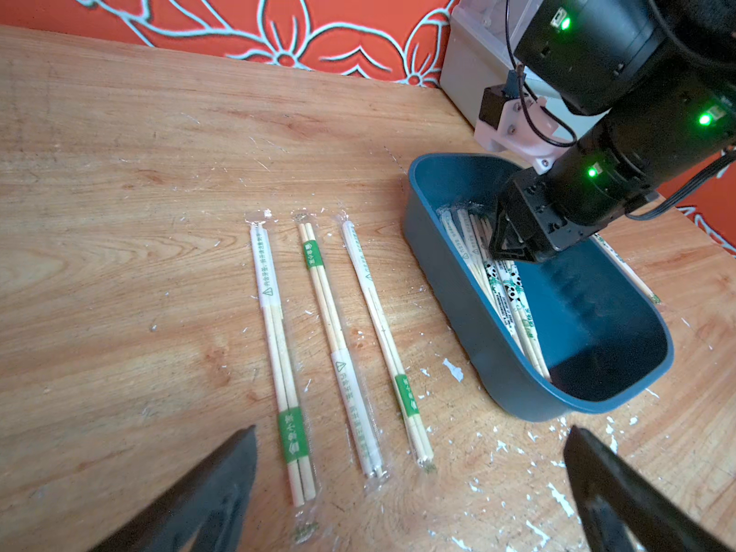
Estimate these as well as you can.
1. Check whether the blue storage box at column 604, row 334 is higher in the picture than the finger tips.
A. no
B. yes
B
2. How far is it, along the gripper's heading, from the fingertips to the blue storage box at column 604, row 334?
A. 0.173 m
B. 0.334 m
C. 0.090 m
A
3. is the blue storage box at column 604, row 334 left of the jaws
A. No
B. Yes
A
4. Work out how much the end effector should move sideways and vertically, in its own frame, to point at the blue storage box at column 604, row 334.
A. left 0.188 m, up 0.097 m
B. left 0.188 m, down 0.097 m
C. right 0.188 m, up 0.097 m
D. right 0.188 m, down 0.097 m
D
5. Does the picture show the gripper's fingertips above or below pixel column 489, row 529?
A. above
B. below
A
